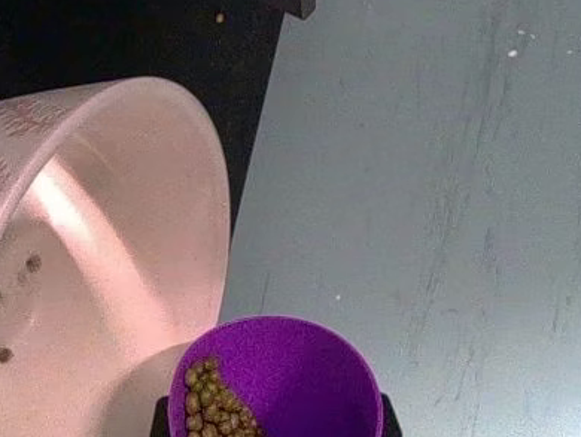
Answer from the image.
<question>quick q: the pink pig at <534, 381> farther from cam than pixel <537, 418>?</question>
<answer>This photo doesn't show any pink pig.</answer>
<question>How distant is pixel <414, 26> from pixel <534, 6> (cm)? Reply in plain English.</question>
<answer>Around 13.6 cm.</answer>
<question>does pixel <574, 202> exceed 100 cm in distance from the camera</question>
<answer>no</answer>
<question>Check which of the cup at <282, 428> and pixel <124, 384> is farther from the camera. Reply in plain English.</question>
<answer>Looks like pixel <124, 384>.</answer>
